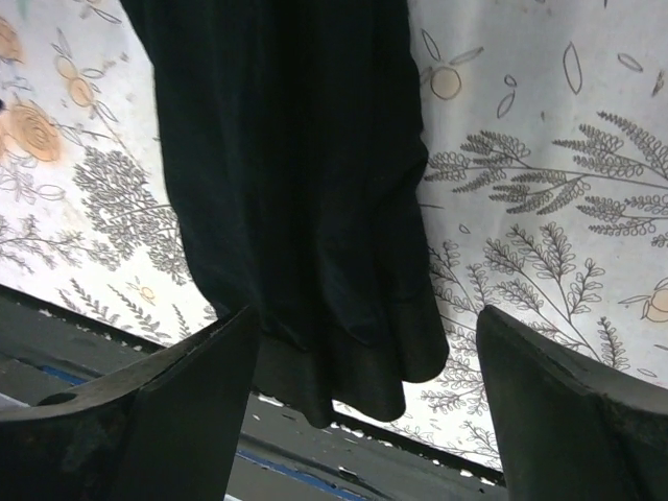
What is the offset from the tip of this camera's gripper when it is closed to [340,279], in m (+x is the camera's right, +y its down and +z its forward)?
(-0.008, -0.010, 0.006)

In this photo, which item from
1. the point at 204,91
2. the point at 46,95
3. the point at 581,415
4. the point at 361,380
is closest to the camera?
the point at 581,415

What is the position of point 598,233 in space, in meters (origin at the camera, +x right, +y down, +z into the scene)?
(0.083, -0.005, 0.135)

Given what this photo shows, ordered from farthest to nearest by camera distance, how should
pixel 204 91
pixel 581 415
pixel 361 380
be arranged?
pixel 361 380, pixel 204 91, pixel 581 415

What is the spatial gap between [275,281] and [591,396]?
4.39 inches

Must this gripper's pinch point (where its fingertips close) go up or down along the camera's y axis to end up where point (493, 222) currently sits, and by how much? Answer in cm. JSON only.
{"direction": "up", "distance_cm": 2.9}

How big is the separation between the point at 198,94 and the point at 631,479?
15.4cm

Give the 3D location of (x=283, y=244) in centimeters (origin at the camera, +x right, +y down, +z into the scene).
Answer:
(-1.7, -0.2, 15.7)

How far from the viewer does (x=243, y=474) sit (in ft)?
0.990

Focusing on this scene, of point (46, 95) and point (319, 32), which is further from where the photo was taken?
point (46, 95)

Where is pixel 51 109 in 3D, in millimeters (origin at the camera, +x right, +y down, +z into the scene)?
(-123, -62, 206)

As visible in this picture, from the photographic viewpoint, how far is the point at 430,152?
0.146 meters

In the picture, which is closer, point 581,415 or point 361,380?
point 581,415

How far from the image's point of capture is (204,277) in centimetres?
20.0

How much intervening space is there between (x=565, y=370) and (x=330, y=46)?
9.9cm

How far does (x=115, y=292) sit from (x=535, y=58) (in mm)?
237

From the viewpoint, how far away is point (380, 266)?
0.156m

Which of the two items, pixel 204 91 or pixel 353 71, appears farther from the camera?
pixel 204 91

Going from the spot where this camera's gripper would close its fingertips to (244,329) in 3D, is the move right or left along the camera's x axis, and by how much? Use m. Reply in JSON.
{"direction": "left", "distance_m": 0.037}

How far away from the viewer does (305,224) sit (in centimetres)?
15.5

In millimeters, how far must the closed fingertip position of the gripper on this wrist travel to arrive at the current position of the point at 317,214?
36

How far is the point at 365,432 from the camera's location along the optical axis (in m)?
0.233

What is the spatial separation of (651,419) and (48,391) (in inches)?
15.83

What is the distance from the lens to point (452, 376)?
189 millimetres

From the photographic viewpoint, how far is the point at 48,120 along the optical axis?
211 millimetres

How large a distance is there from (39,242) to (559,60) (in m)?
0.272

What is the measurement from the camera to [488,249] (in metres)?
0.154
